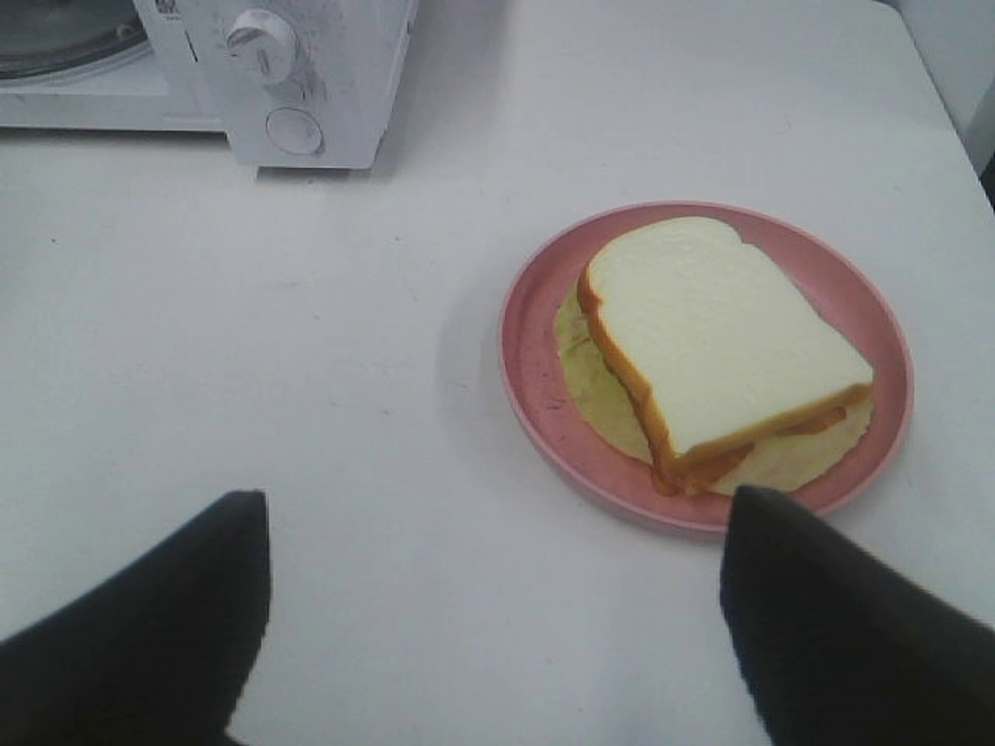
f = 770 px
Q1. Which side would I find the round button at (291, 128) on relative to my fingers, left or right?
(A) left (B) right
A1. (A)

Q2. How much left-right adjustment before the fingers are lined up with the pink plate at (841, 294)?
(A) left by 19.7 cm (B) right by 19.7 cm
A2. (B)

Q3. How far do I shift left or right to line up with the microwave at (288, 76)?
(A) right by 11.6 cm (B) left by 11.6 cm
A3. (B)

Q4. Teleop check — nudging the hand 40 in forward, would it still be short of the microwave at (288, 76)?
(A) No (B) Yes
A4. (A)

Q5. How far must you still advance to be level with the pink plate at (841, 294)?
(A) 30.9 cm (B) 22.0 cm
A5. (A)

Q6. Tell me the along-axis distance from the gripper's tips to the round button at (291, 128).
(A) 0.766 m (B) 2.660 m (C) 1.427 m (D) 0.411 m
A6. (D)

